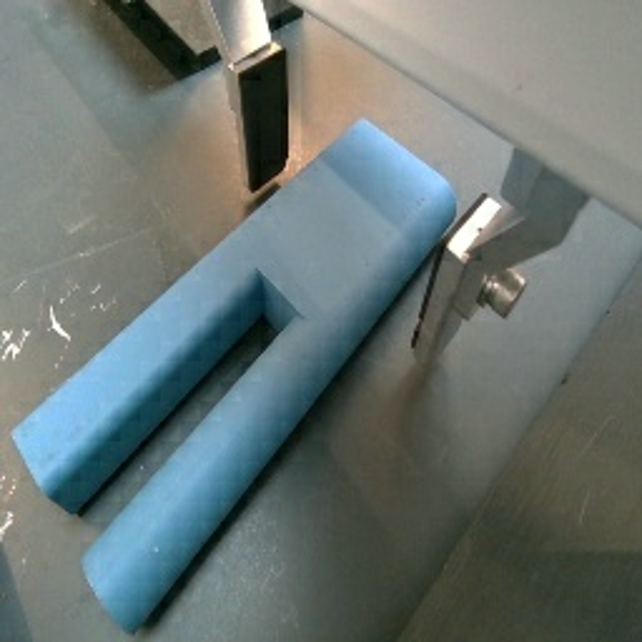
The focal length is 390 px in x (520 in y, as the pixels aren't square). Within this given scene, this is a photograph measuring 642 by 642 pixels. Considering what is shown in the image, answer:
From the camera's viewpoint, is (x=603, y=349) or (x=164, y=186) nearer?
(x=603, y=349)

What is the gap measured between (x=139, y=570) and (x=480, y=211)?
109 mm

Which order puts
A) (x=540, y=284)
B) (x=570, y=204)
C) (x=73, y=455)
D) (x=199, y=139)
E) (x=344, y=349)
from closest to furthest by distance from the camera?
1. (x=570, y=204)
2. (x=73, y=455)
3. (x=344, y=349)
4. (x=540, y=284)
5. (x=199, y=139)

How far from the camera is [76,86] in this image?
0.202 meters

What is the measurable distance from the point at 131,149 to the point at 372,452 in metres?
0.150

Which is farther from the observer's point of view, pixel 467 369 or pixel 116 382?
pixel 467 369

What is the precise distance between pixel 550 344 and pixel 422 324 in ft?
0.185

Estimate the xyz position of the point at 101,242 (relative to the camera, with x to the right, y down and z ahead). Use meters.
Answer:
(-0.086, -0.025, 0.158)

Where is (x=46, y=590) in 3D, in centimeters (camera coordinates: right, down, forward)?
(-7.2, 5.4, 10.4)

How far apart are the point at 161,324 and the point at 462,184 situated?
0.141 meters

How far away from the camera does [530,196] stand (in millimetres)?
86

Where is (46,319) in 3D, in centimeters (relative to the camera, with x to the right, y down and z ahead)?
(-9.7, -0.1, 14.1)

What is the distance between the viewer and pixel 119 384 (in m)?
0.110

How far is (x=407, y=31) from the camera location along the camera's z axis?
7.0cm

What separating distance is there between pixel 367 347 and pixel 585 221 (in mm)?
116

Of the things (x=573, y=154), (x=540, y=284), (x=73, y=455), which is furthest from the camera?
(x=540, y=284)

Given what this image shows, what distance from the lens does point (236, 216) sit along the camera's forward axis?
0.167 meters

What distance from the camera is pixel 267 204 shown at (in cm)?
14.3

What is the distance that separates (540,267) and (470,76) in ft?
0.394

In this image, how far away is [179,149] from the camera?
18.4 cm

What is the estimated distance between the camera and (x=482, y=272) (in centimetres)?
10.2

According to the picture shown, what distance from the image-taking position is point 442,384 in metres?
0.137

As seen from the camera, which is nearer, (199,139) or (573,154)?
(573,154)
